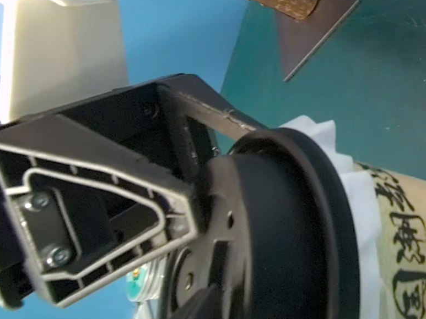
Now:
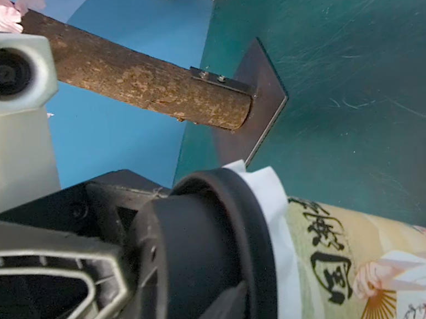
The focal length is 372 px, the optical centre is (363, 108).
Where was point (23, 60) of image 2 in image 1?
moved
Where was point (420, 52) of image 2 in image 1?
out of view
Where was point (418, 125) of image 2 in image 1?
out of view
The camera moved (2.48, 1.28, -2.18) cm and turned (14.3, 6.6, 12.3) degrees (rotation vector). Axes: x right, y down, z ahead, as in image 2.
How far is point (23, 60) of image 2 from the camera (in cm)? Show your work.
In image 1: it moved, so can't triangulate
Depth ≈ 16.6 cm
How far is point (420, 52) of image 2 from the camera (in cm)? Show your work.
In image 1: out of view, so can't triangulate
Depth ≈ 28.9 cm
